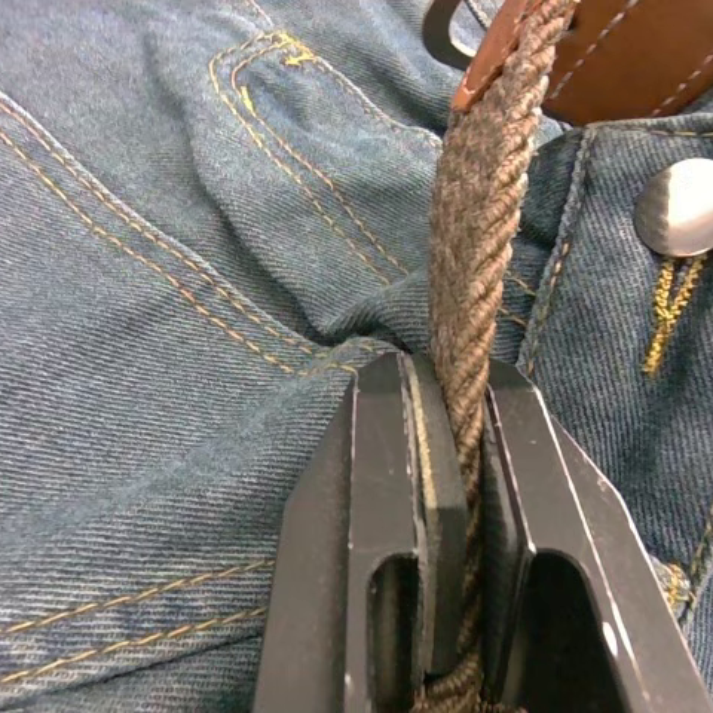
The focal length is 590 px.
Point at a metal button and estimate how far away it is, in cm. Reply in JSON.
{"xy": [689, 208], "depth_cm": 9.0}
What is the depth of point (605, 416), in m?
0.093
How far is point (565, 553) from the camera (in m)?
0.057
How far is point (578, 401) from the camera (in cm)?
9.4
